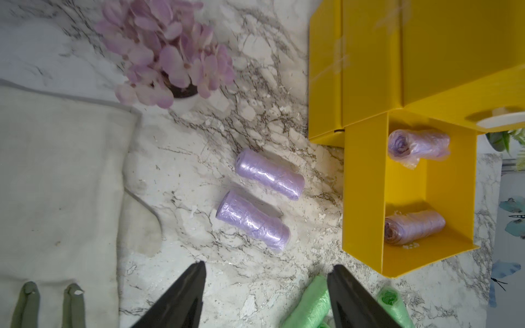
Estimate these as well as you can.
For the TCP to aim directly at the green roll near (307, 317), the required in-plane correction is 6 centimetres to the right and 20 centimetres down.
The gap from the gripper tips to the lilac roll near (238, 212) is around 14 centimetres.
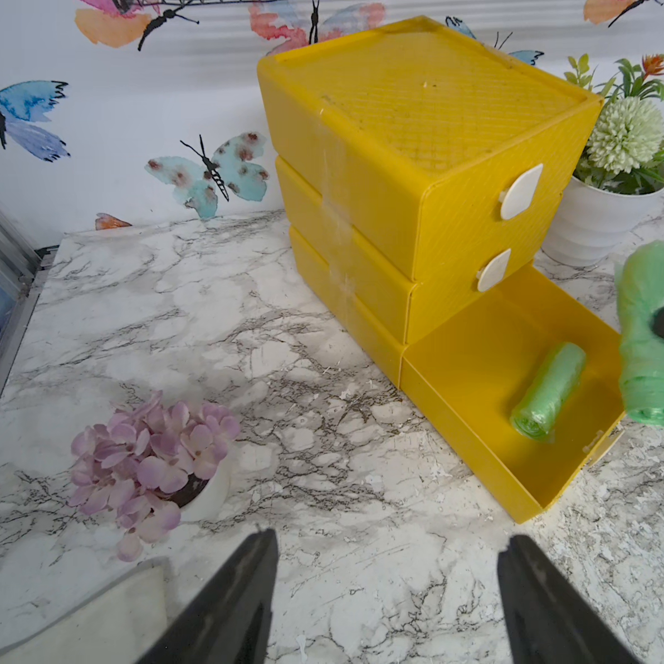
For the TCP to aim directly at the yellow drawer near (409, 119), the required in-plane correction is 2 centimetres to the right and 10 centimetres up.
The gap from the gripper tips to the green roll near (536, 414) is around 28 centimetres.
